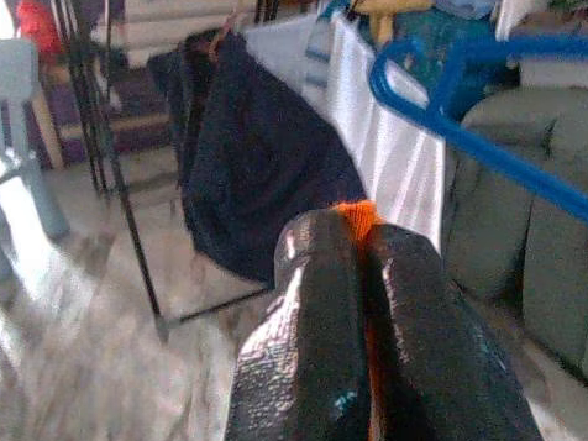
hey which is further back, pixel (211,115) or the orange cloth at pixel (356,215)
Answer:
That's pixel (211,115).
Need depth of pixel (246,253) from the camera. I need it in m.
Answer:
Maybe 0.759 metres.
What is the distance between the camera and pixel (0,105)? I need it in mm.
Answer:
The camera is 1378 millimetres from pixel (0,105).
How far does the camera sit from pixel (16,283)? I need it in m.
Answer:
1.328 metres from the camera.
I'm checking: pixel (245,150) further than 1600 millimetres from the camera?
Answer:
no
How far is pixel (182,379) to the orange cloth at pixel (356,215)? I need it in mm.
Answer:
It's about 1052 millimetres.
